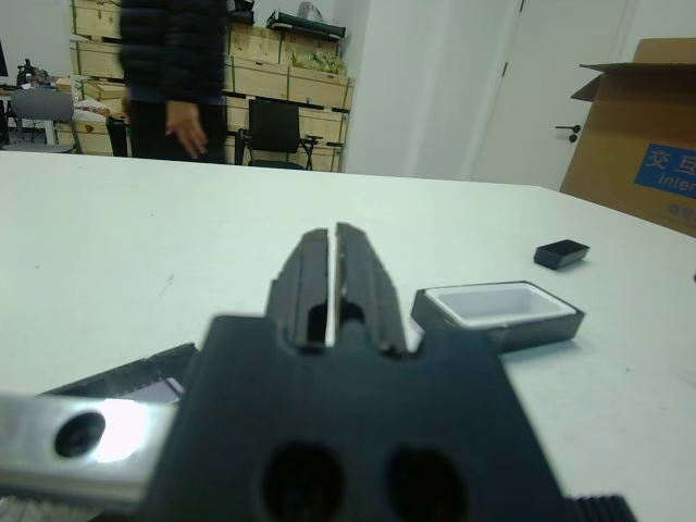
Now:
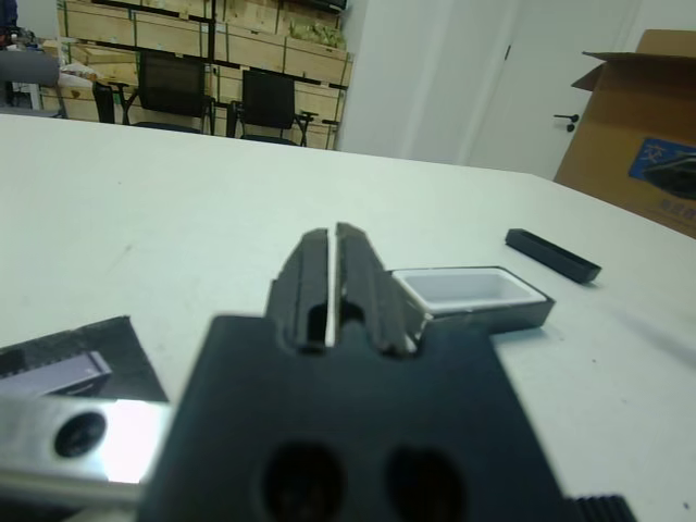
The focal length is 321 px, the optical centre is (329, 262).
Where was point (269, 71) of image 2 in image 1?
[273, 99]
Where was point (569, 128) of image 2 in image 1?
[571, 139]
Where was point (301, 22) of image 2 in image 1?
[303, 51]
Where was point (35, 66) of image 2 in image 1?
[49, 104]
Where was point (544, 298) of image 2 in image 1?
[574, 311]
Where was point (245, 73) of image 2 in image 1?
[251, 102]
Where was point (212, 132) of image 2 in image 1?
[221, 159]
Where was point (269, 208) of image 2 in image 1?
[293, 232]
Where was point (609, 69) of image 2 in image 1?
[607, 79]
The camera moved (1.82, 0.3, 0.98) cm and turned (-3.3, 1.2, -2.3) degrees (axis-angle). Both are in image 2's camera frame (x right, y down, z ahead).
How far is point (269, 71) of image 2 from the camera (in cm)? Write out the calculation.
In image 1: (273, 99)
Lens distortion: small
With the camera's turn undone = (273, 99) rotated by (3.3, -1.2, 2.3) degrees = (271, 72)
Disparity in x = 271 - 269 = 2 px, too small to triangulate
Estimated depth ~ 213.7 cm
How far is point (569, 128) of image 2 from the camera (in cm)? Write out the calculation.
In image 1: (571, 139)
Lens distortion: small
With the camera's turn undone = (571, 139) rotated by (3.3, -1.2, 2.3) degrees = (571, 129)
Disparity in x = 571 - 569 = 2 px, too small to triangulate
Estimated depth ~ 193.7 cm
